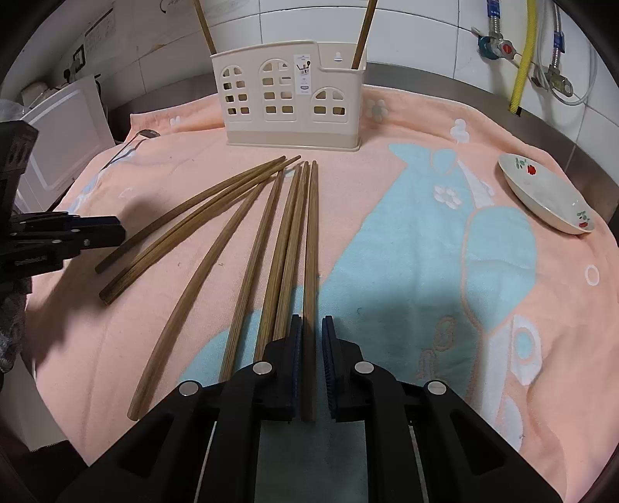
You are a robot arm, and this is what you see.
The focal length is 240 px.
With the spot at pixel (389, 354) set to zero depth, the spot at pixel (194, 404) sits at -62 mm.
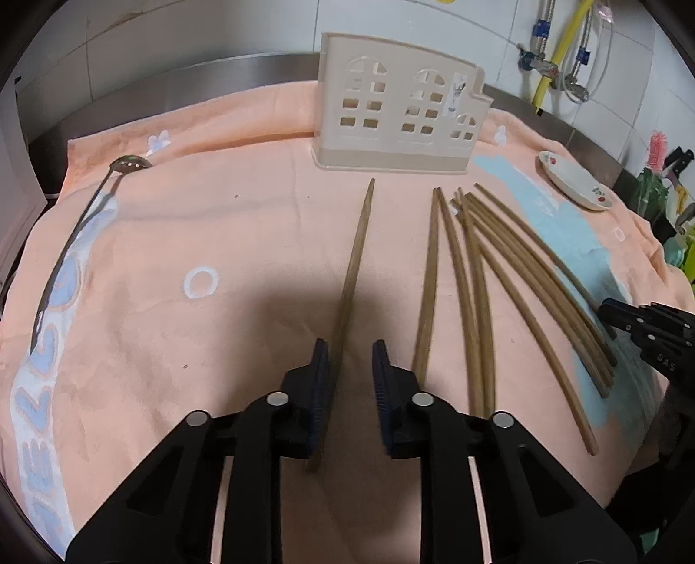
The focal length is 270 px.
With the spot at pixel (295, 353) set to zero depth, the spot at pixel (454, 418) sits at -68 mm.
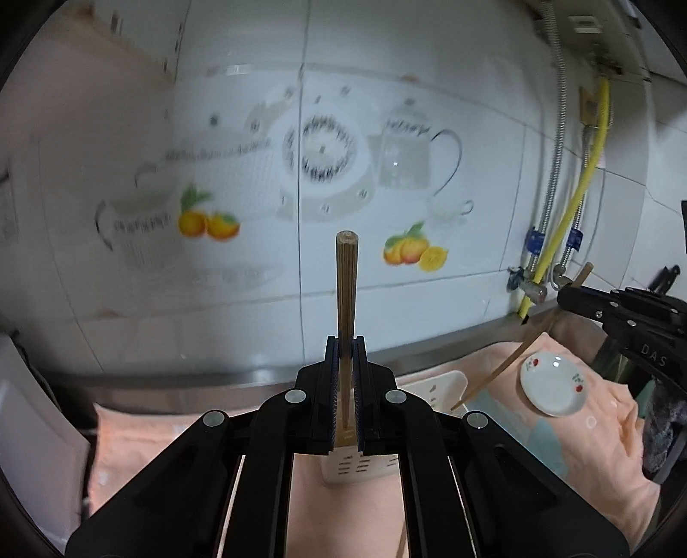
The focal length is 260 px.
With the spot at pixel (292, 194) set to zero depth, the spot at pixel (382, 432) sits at -182 mm.
